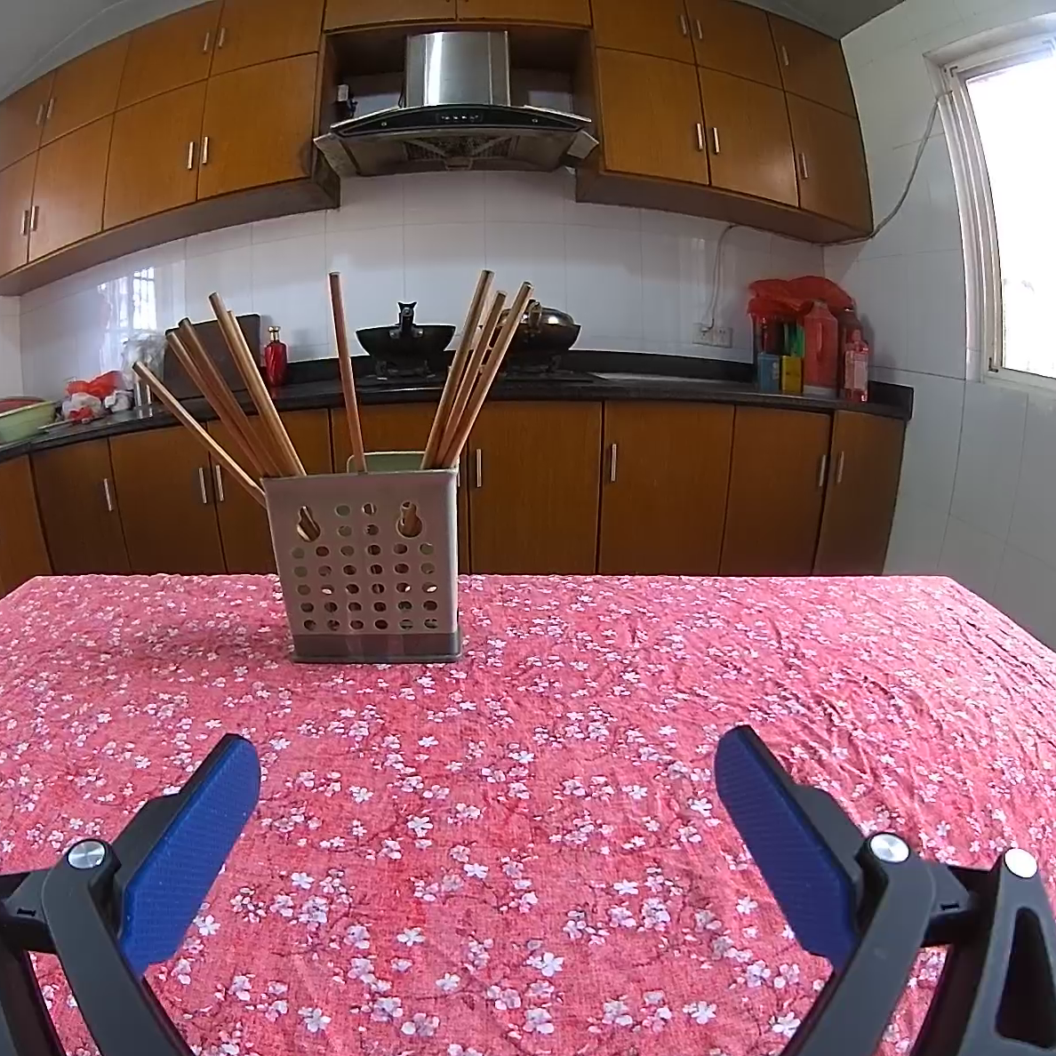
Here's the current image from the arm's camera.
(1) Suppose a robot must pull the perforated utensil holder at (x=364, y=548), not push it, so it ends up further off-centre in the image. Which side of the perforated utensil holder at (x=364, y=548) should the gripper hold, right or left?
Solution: left
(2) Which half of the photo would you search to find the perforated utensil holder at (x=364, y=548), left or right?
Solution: left
